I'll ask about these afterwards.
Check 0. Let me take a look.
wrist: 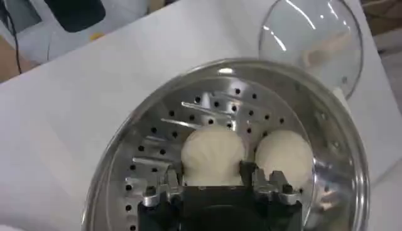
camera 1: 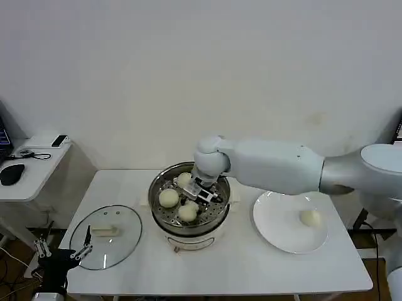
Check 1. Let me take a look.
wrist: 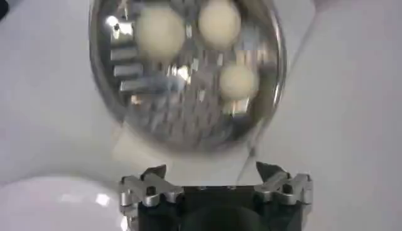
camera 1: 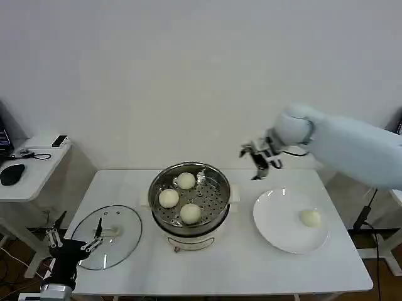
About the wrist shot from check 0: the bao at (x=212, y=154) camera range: 18.4 centimeters.
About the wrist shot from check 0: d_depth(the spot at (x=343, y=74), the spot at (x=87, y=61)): 14.4 centimeters.
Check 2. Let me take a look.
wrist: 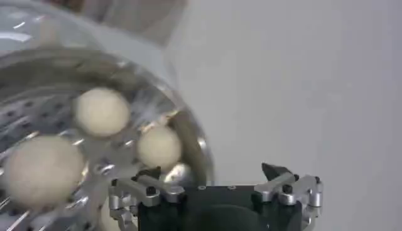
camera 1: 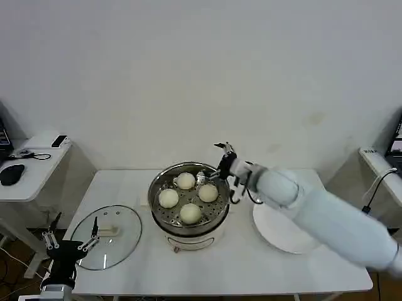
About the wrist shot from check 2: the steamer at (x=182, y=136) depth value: 36.0 centimeters.
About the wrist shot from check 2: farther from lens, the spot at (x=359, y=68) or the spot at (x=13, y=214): The spot at (x=359, y=68).
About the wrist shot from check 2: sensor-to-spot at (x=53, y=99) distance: 29.6 centimeters.
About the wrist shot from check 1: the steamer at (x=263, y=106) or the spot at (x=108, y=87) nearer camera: The spot at (x=108, y=87).
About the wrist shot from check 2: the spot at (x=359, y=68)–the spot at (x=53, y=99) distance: 49.3 centimeters.
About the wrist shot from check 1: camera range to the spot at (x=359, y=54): 55.2 centimeters.
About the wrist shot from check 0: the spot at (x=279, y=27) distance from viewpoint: 45.8 centimeters.
